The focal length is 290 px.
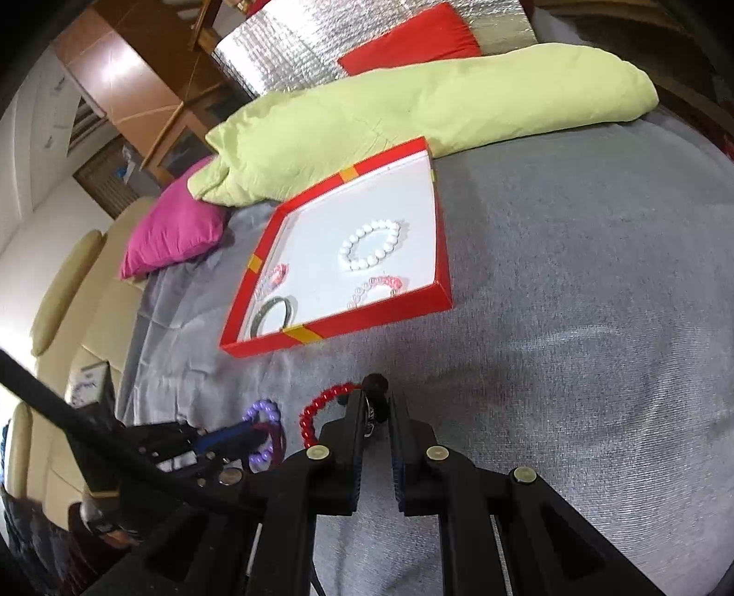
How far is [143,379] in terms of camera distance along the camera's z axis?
19.55 inches

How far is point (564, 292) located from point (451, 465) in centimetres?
15.0

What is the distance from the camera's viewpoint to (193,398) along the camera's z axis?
0.311m

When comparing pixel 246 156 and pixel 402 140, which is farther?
pixel 246 156

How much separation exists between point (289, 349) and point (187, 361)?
0.254 m

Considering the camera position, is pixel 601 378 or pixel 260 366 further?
pixel 260 366

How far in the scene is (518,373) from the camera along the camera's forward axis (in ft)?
0.472

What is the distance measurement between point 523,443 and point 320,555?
154 millimetres

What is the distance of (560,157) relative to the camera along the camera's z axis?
232 mm

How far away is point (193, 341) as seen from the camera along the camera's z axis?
1.358 ft

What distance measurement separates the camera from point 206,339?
0.385m

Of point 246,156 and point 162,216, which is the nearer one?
point 246,156

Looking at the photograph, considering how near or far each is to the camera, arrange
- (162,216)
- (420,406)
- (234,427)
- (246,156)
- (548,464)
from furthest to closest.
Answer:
(162,216)
(246,156)
(234,427)
(420,406)
(548,464)

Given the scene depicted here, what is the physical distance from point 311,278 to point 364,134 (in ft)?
0.754

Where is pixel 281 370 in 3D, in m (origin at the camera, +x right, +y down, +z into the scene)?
(-0.080, 0.067, 0.253)

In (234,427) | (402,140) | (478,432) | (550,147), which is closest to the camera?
(478,432)

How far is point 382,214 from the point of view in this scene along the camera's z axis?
0.310 m

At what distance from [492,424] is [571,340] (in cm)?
7.0

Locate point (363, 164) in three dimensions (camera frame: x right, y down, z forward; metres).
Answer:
(-0.005, -0.193, 0.378)

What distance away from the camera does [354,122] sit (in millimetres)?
357

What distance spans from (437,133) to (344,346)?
0.300 m

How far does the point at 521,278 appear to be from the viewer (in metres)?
0.180

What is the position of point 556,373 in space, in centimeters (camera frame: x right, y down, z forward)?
(10.8, 4.1, 13.2)
